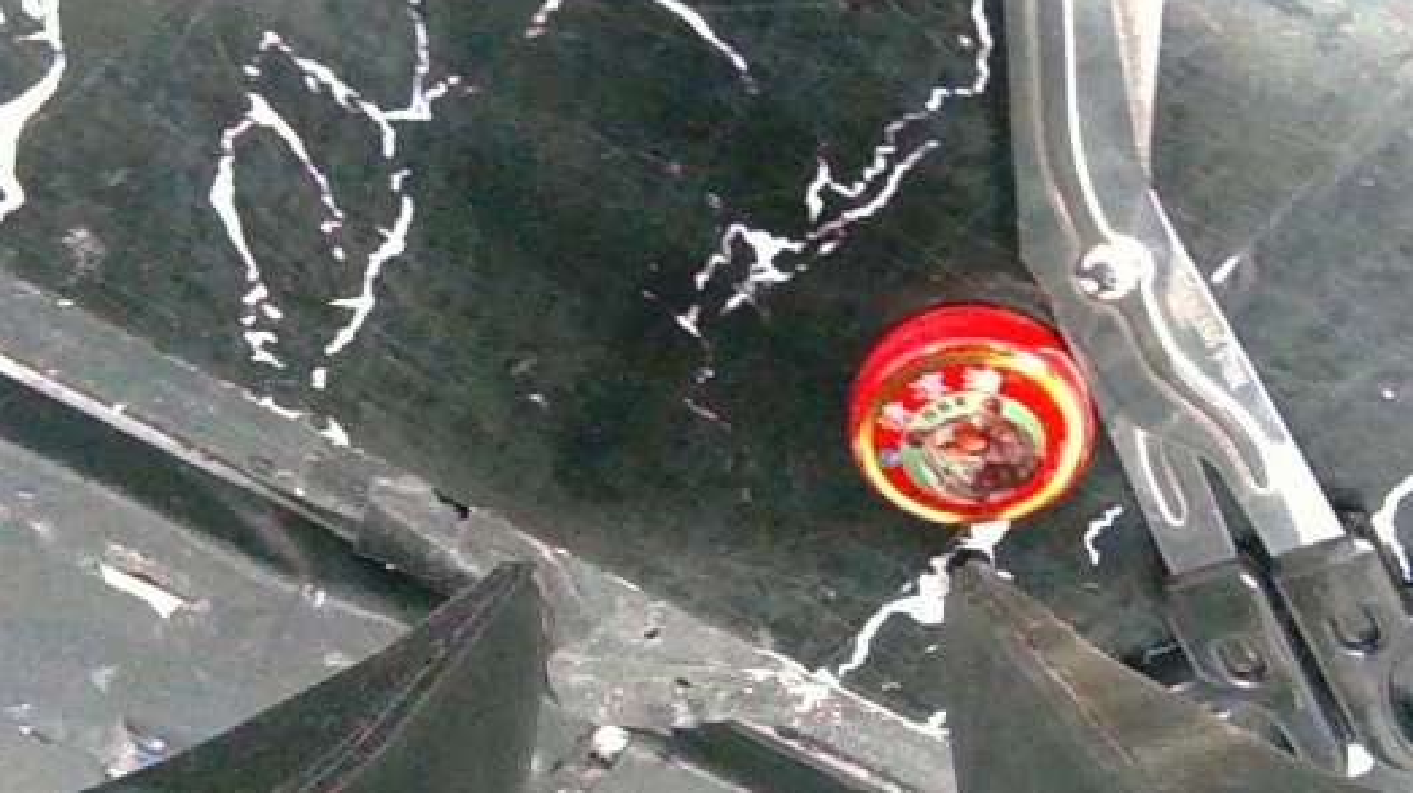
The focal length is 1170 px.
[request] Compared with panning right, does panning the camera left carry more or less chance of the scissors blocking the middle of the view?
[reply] Less.
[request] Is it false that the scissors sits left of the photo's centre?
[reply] Yes.
